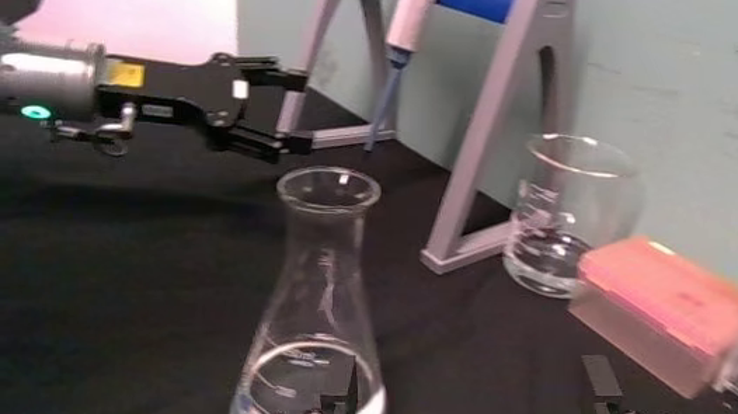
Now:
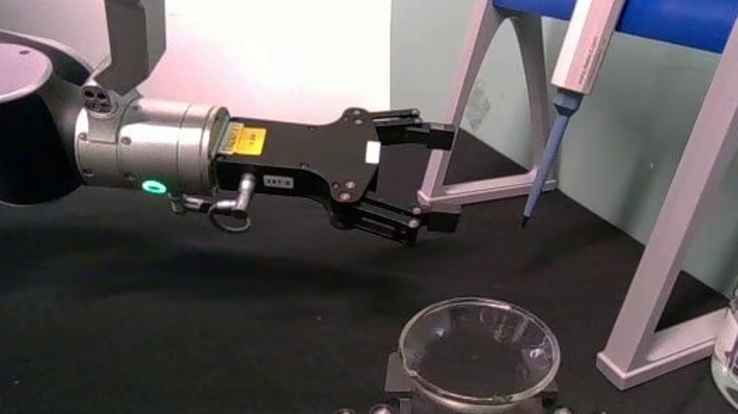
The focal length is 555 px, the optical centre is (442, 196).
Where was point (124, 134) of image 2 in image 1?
[5, 61]
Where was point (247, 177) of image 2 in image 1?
[129, 105]
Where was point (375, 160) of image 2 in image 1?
[242, 95]
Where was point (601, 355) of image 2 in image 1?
[423, 251]
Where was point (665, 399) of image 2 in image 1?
[470, 278]
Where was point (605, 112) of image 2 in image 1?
[433, 72]
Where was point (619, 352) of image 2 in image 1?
[436, 247]
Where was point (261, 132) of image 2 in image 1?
[140, 68]
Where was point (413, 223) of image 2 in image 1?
[276, 144]
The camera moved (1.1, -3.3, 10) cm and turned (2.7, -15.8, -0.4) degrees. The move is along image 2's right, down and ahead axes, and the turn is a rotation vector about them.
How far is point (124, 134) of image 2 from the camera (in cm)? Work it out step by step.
In image 1: (5, 61)
Lens distortion: small
Corrected for the turn = (5, 61) rotated by (-2.7, 15.8, 0.4) degrees = (216, 104)
Shift in x = 216 - 124 = 92 px
Pixels from centre = 216 - 442 = -226 px
Depth = (focal length * move right - pixels from centre * move ahead) / shift = (555 * 1.1 - (-226) * 10) / 92 = (610.5 - (-2260)) / 92 = 2870.5 / 92 = 31.2 cm
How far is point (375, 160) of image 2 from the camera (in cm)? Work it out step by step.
In image 1: (242, 95)
Lens distortion: small
Corrected for the turn = (242, 95) rotated by (-2.7, 15.8, 0.4) degrees = (404, 126)
Shift in y = 126 - 160 = -34 px
Pixels from centre = 126 - 196 = -70 px
Depth = (focal length * move down - pixels from centre * move ahead) / shift = (555 * (-3.3) - (-70) * 10) / (-34) = (-1831.5 - (-700)) / (-34) = -1131.5 / (-34) = 33.3 cm
